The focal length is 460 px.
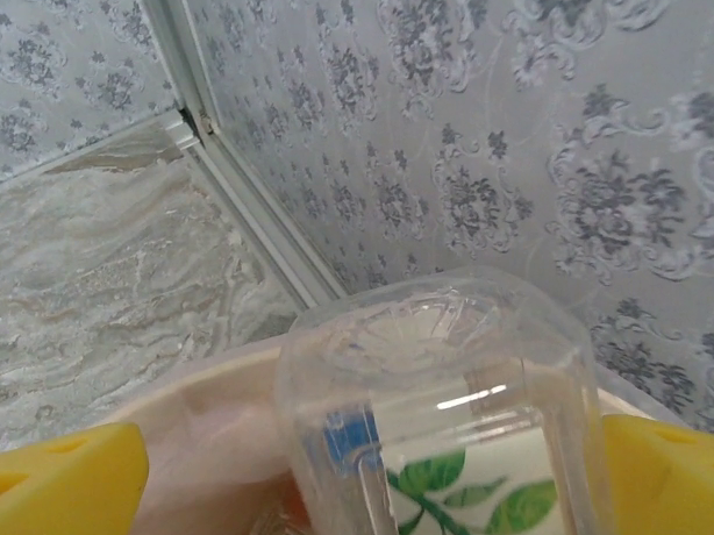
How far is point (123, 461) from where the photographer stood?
0.087 meters

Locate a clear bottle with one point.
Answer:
(444,421)

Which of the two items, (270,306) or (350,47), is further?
(270,306)

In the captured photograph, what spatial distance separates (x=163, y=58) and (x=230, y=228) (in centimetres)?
23.0

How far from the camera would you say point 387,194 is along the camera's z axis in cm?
32.0

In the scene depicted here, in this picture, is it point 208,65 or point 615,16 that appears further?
point 208,65

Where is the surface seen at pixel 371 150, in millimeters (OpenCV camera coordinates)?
(10, -78, 305)

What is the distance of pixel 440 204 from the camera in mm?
268

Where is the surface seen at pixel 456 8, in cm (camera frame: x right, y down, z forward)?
(4.0, -10.4, 18.1)

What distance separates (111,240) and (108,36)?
219 mm

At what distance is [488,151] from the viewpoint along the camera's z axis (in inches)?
8.25

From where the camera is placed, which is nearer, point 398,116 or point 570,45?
point 570,45

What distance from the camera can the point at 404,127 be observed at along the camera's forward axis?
258mm

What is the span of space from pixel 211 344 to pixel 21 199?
0.284 metres

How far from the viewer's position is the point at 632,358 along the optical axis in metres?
0.200

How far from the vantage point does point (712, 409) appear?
0.580 feet

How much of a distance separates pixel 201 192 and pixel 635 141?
0.457 meters

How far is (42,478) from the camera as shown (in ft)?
0.224
